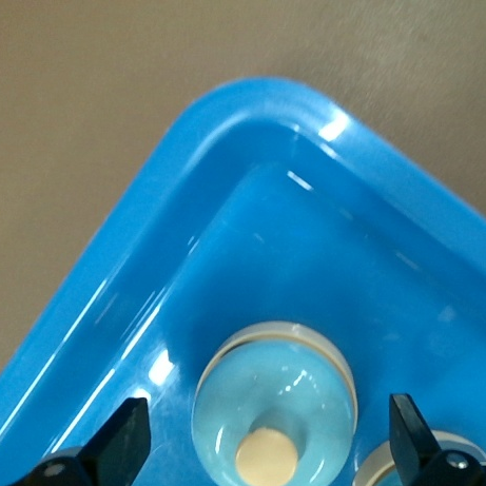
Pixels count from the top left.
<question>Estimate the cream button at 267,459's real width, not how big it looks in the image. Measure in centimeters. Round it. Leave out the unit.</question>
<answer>2</answer>
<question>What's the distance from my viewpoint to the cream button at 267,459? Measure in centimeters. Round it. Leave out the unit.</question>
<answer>13</answer>
